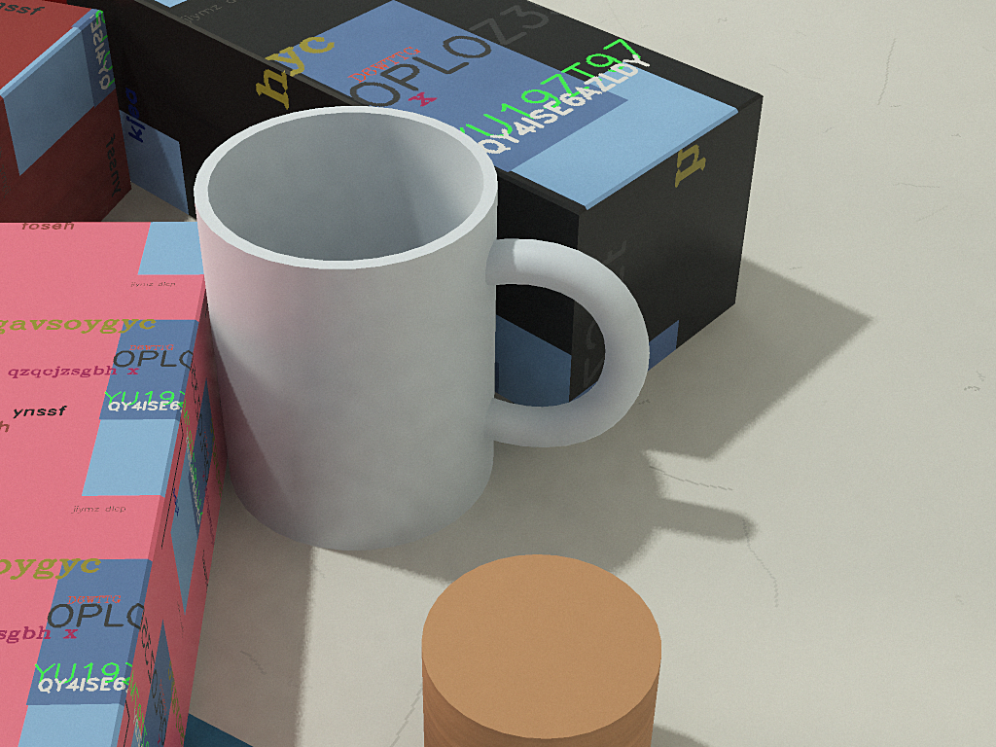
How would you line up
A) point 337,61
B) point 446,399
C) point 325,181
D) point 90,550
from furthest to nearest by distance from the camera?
point 337,61 → point 325,181 → point 446,399 → point 90,550

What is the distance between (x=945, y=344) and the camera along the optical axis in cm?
43.2

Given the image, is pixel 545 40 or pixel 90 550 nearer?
pixel 90 550

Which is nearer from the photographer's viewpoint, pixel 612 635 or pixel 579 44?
pixel 612 635

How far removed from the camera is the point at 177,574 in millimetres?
317

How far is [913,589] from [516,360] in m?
0.113

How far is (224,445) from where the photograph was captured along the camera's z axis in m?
0.385

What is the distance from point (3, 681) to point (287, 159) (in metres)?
0.149

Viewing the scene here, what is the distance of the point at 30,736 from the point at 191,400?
96 mm

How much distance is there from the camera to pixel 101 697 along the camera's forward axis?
265 mm

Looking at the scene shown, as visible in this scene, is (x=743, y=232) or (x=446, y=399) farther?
(x=743, y=232)

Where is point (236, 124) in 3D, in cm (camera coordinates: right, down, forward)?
(-7.3, -6.9, 43.5)

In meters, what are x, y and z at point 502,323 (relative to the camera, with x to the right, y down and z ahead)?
(0.001, -0.013, 0.397)

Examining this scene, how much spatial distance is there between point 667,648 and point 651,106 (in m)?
0.138

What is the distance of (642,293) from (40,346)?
0.150 m

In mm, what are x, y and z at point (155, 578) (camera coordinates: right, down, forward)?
(-64, 39, 293)

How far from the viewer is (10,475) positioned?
1.008 feet

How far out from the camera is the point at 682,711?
1.092 ft

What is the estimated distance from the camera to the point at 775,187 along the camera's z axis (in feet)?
1.621

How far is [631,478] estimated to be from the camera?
1.276 ft

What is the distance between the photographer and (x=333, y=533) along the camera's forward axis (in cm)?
36.5

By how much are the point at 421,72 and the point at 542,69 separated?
0.032m

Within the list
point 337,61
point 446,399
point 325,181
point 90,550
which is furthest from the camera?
point 337,61
